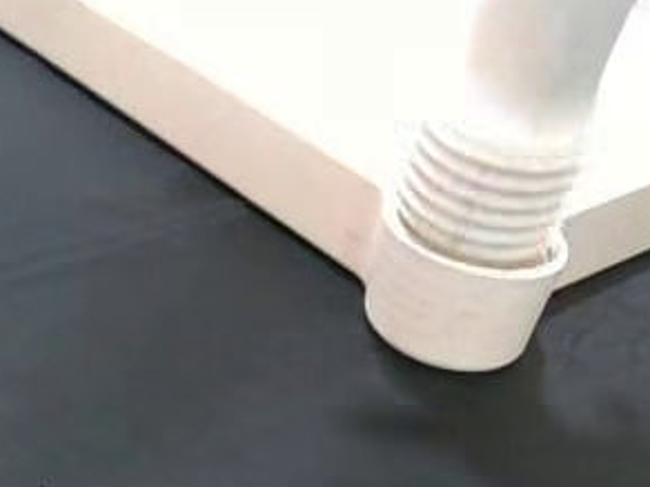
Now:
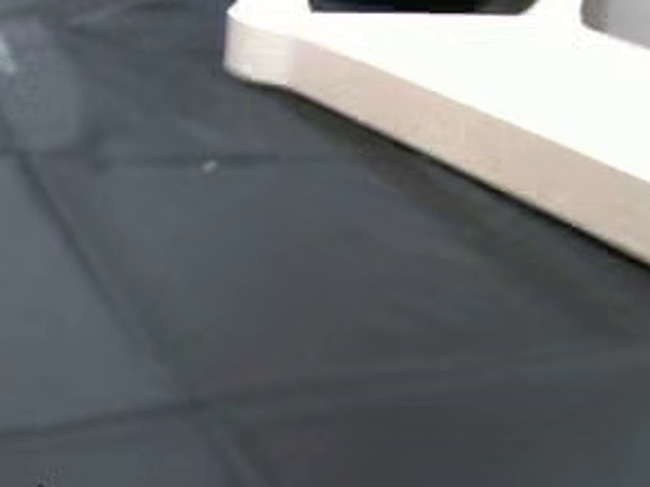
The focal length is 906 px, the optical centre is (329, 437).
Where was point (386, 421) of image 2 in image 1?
[7, 310]
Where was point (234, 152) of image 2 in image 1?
out of view
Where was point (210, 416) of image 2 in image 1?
out of view
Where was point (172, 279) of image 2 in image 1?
out of view
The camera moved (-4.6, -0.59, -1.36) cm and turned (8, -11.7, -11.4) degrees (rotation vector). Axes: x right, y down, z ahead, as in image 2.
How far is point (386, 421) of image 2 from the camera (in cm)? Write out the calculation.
In image 1: (7, 310)
Lens distortion: small
Corrected for the turn = (7, 310) rotated by (-8, 11.7, 11.4) degrees = (223, 400)
Shift in x = 223 - 386 = -163 px
Pixels from centre = 223 - 329 = -106 px
Depth = (focal length * move right - pixels from centre * move ahead) / shift = (906 * (-4.6) - (-106) * (-1.36)) / (-163) = (-4167.6 - 144.16) / (-163) = -4311.76 / (-163) = 26.5 cm
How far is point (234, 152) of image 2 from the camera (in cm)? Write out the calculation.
In image 1: out of view, so can't triangulate
Depth by eye ≈ 42.4 cm
